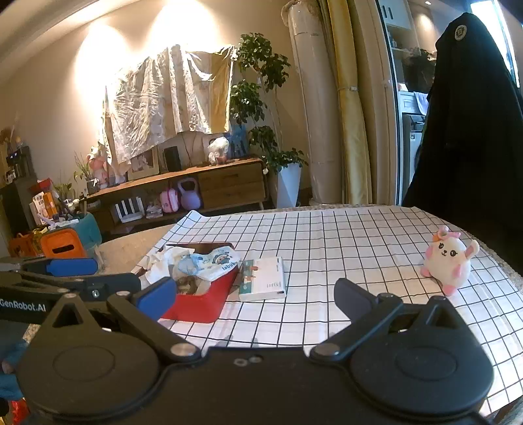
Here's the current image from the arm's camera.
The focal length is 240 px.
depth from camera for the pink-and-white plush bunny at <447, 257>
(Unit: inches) The pink-and-white plush bunny at <447, 257> sits about 13.0 inches away.
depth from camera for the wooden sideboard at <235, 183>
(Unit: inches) The wooden sideboard at <235, 183> sits about 73.9 inches away.
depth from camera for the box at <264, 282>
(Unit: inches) The box at <264, 282> sits about 17.5 inches away.
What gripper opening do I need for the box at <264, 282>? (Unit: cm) 7.7 centimetres, roughly.
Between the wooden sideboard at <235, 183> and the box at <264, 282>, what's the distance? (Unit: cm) Best guess: 150.3 centimetres.
